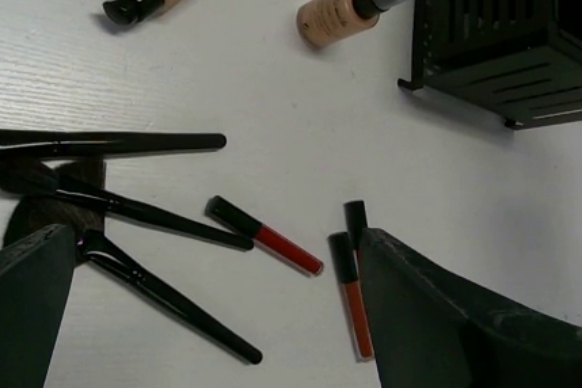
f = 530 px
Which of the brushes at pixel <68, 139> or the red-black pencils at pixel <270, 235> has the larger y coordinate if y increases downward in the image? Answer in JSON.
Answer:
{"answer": "the red-black pencils"}
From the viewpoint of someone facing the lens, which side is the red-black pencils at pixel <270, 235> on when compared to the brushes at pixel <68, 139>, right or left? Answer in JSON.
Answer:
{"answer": "left"}
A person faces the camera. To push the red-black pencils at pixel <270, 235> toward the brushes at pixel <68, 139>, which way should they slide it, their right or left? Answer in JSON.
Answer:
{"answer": "right"}
